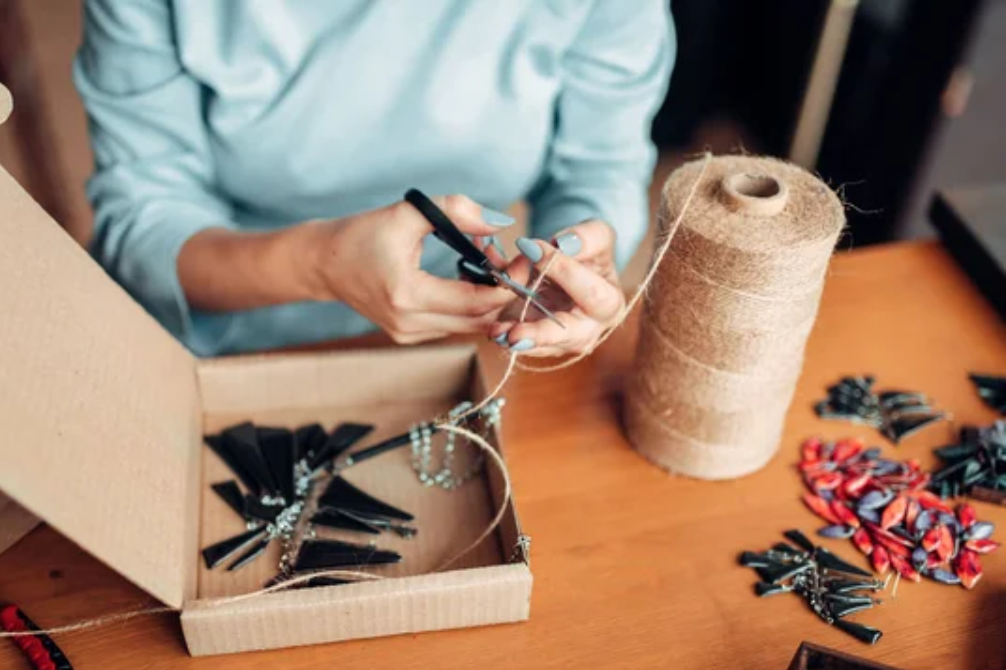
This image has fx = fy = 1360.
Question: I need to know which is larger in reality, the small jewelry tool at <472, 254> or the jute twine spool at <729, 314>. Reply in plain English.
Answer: The jute twine spool wins.

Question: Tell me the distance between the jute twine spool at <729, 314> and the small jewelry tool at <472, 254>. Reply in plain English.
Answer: 143 millimetres

